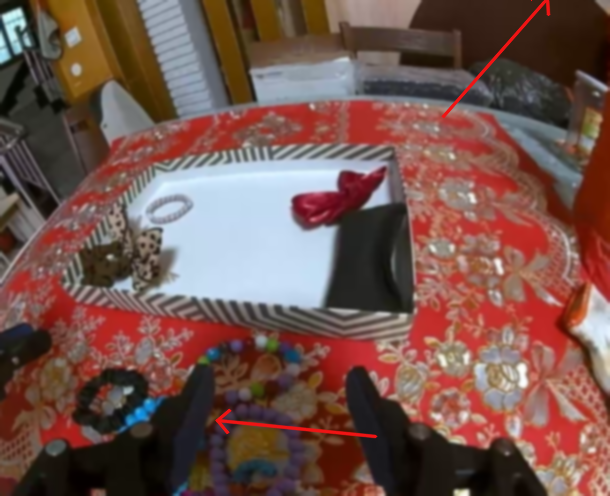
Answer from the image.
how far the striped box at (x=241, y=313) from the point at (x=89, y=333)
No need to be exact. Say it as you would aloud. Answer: seventeen centimetres
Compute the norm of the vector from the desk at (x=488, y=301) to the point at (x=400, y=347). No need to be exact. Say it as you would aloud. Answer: nine centimetres
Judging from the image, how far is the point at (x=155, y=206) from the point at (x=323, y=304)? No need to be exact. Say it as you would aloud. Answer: twenty-seven centimetres
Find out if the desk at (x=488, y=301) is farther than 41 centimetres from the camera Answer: no
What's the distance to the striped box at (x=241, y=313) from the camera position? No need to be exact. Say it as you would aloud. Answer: twenty centimetres
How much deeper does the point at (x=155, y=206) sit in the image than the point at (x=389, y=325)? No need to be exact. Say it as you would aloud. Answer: eighteen centimetres
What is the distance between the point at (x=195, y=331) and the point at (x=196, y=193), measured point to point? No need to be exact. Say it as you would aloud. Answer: twenty-one centimetres
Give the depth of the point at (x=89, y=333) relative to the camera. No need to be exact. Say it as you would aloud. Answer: twenty-three centimetres
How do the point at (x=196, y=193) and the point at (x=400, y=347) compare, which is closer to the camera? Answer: the point at (x=400, y=347)
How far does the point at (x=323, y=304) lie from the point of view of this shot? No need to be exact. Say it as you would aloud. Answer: twenty-three centimetres
